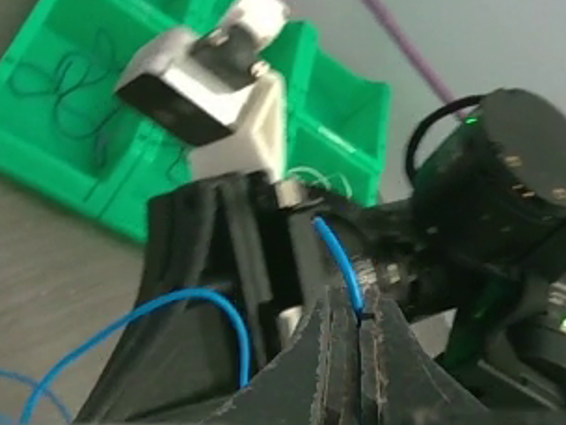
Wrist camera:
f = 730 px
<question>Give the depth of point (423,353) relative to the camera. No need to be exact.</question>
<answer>10 centimeters.</answer>
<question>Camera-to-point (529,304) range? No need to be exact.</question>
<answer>30 centimeters.</answer>
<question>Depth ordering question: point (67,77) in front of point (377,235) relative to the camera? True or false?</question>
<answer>False.</answer>
